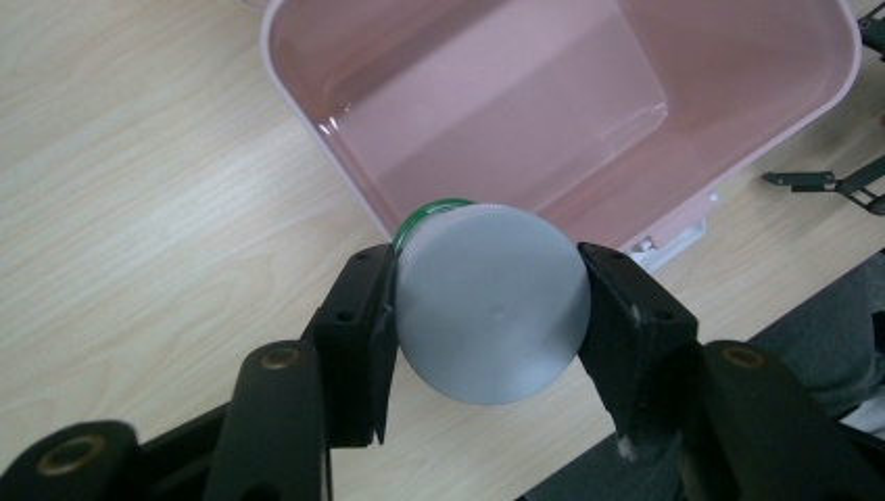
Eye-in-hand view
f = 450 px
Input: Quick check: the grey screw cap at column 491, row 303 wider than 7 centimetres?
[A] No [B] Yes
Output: A
